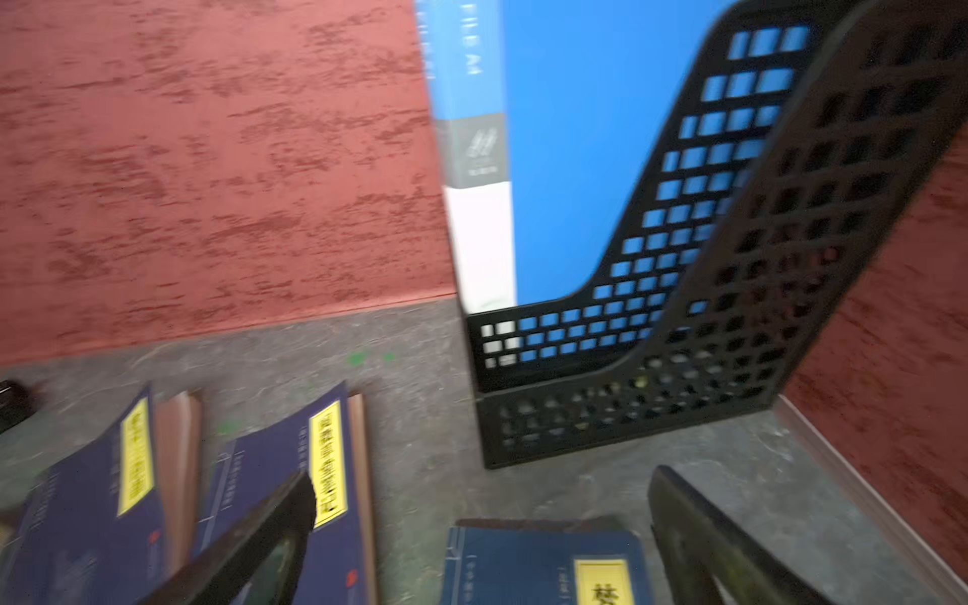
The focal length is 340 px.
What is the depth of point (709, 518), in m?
0.072
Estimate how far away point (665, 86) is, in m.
0.218
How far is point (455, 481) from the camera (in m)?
0.282
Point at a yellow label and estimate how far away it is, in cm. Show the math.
Pixel: (327, 473)
Edge pixels: (322, 410), (331, 519)
Size in pixels = sqrt((331 - 322)^2 + (519 - 410)^2) = 109 px
Physical size ≈ 9.0 cm
Distance = focal length * physical size / size in pixels = 340 * 9.0 / 109 = 28.1 cm
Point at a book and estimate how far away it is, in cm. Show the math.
Pixel: (508, 561)
Edge pixels: (444, 561), (644, 561)
Size in pixels = 644 - 444 = 200 px
Physical size ≈ 13.0 cm
Distance = focal length * physical size / size in pixels = 340 * 13.0 / 200 = 22.1 cm
